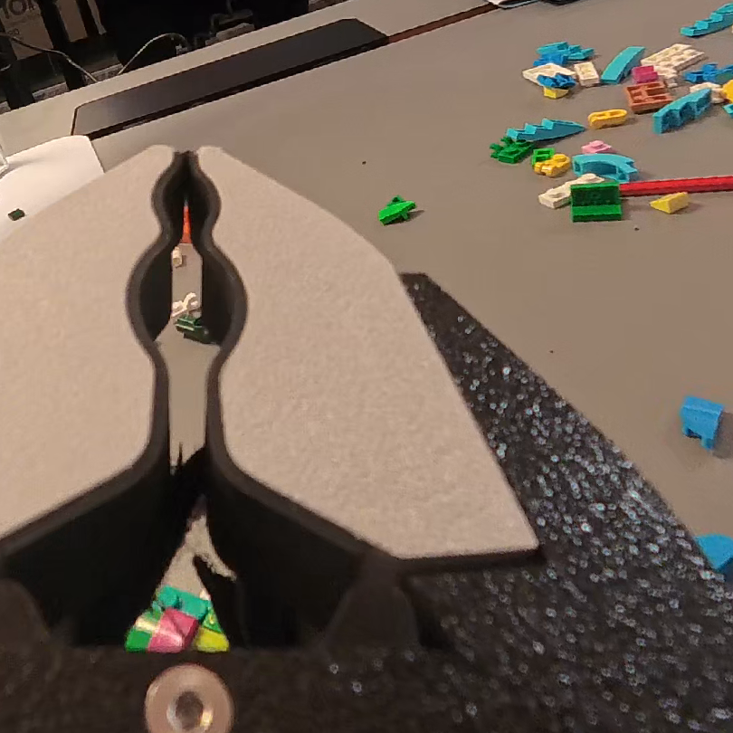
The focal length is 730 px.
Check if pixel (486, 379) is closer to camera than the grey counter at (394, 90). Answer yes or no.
Yes
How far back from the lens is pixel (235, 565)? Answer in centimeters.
Close to 8.1 centimeters.
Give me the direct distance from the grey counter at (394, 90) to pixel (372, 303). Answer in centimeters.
Around 38.4 centimeters.
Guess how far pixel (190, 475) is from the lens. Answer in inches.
It's 8.5 inches away.
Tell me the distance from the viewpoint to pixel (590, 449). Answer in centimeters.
Somewhere near 8.4 centimeters.
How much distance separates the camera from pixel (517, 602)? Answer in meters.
Roughly 0.071 meters.
